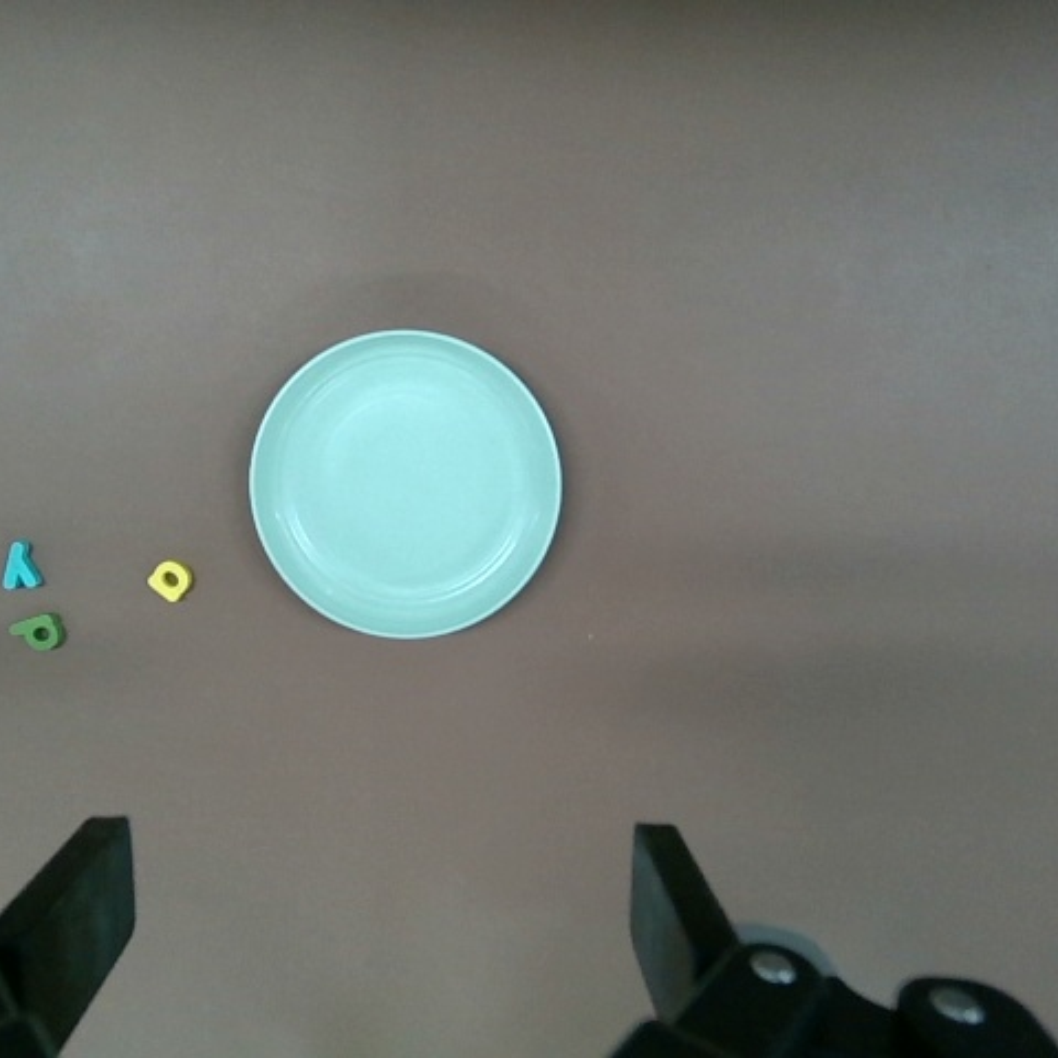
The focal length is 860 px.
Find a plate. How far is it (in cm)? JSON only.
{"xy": [404, 463], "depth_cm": 56.2}
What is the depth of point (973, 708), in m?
0.585
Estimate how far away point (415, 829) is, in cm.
61.6
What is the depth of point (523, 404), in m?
0.536
